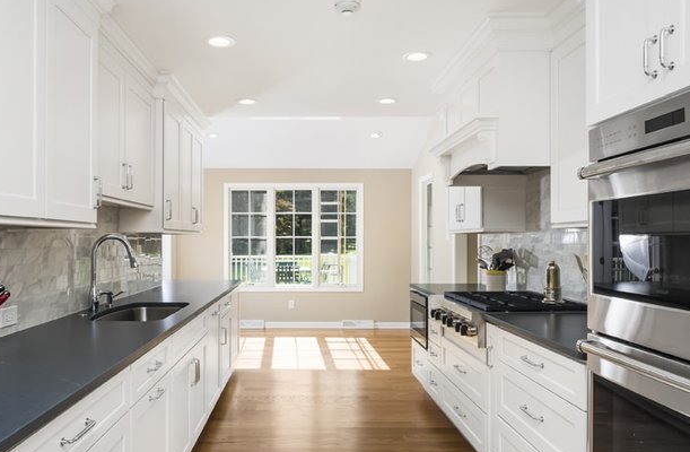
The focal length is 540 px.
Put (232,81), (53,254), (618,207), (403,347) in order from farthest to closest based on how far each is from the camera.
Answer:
(403,347)
(232,81)
(53,254)
(618,207)

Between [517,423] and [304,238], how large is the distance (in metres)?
6.07

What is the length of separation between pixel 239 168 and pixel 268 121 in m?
1.24

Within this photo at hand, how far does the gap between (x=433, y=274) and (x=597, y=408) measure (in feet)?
18.3

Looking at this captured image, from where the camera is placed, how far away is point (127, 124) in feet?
9.85

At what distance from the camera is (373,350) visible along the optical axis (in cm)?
625

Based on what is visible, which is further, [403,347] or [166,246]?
[166,246]

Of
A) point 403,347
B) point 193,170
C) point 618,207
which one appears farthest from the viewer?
point 403,347

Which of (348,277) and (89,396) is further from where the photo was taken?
(348,277)

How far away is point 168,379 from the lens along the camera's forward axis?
7.51 ft

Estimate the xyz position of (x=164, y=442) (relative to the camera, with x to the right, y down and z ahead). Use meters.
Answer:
(-0.77, 0.93, 2.20)

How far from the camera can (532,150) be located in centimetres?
300

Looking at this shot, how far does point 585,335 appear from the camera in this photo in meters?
2.14

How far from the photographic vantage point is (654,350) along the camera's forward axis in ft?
4.92

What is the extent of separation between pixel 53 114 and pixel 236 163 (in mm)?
6121

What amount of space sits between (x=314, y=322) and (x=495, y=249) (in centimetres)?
427

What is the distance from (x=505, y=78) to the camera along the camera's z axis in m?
3.03

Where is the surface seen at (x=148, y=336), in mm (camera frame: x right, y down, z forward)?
(-778, 436, 2059)

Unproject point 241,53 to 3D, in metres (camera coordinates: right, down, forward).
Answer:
(-0.63, -1.02, 3.31)

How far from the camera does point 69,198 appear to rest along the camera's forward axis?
80.1 inches

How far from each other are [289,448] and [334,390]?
53.5 inches

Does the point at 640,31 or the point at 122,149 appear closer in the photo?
the point at 640,31

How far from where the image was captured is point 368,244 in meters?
8.17
